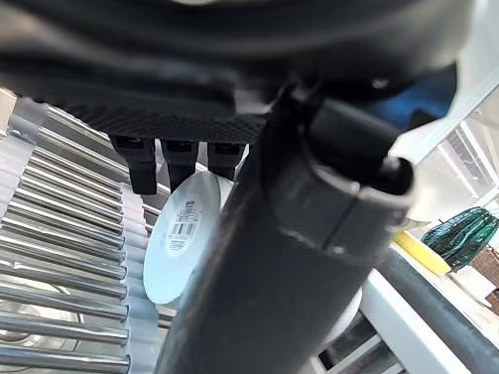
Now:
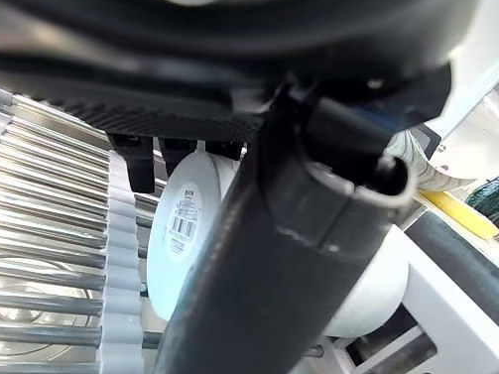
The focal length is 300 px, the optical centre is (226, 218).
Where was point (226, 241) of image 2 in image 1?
on the gripper
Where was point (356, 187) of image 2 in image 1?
on the gripper
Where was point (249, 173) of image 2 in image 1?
on the gripper
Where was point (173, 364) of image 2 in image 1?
on the gripper
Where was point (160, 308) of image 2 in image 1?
hidden
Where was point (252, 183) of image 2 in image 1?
on the gripper
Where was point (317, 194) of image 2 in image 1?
on the gripper
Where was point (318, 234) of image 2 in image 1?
on the gripper
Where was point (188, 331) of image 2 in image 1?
on the gripper
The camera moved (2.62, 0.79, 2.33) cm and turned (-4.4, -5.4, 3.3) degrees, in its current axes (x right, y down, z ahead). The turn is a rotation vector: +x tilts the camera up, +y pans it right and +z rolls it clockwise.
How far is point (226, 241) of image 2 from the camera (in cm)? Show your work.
Same point in image 1: it moves with the camera, so can't triangulate
Depth ≈ 7.0 cm
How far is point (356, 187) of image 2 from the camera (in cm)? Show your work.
Same point in image 1: it moves with the camera, so can't triangulate
Depth ≈ 5.9 cm
